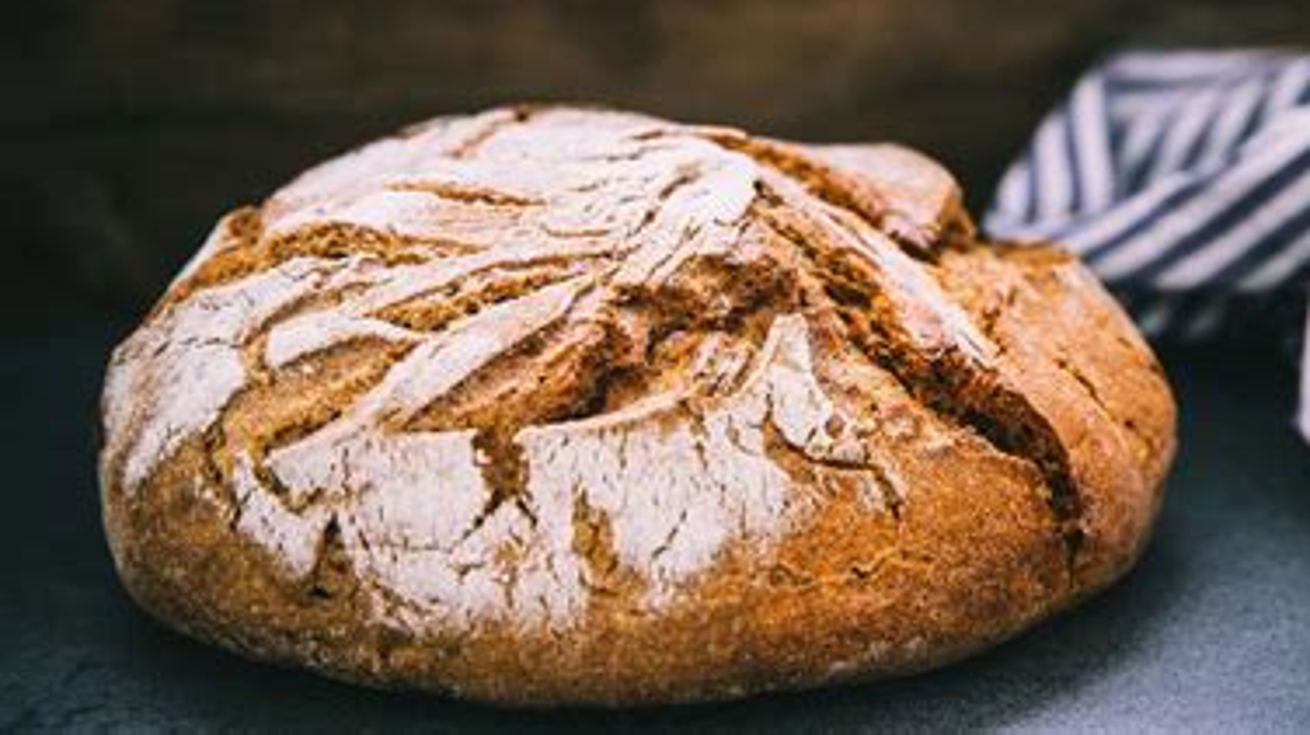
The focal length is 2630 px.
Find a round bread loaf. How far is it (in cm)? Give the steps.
Position in the image: (625, 423)
Edges: (113, 423), (1168, 412)
Apparent size = sqrt((1168 - 113)**2 + (423 - 412)**2) = 1055 px
True size ~ 23.5 cm
Distance from the camera = focal length * true size / apparent size = 2630 * 23.5 / 1055 = 58.6 cm
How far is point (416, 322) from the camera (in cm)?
59.1
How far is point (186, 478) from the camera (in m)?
0.58
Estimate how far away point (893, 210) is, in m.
0.66
